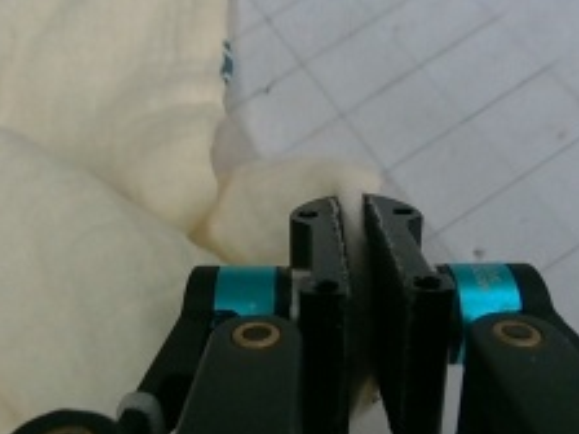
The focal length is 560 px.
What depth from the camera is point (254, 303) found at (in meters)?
0.084

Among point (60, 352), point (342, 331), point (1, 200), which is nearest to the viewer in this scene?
point (342, 331)

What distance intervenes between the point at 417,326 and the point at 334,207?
0.036m

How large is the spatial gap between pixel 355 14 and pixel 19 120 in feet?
0.315

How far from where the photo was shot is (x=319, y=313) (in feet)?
0.254

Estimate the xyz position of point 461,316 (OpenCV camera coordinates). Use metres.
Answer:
(0.025, 0.014, 0.080)

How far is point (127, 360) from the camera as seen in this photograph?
0.103m

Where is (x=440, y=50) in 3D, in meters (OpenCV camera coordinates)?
(0.039, -0.043, 0.144)

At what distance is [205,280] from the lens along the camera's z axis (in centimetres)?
8.8

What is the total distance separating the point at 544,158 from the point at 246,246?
7.1cm

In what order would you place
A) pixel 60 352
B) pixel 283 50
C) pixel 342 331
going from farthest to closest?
pixel 283 50 → pixel 60 352 → pixel 342 331

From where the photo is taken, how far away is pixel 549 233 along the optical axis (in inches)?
4.86

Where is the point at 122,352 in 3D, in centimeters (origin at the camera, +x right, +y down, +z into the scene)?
(-3.1, 2.5, 10.4)

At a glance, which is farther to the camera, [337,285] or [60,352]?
[60,352]

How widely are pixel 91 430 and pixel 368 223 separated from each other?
0.210ft

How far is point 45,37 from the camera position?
0.534 ft

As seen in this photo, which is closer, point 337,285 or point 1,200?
point 337,285

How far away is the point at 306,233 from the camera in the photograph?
0.099 m

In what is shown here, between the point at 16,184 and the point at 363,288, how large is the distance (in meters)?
0.087

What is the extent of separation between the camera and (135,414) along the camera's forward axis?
63 millimetres

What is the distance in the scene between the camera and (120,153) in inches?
5.43

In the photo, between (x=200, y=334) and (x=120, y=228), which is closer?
(x=200, y=334)

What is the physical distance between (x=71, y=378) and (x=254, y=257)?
43mm
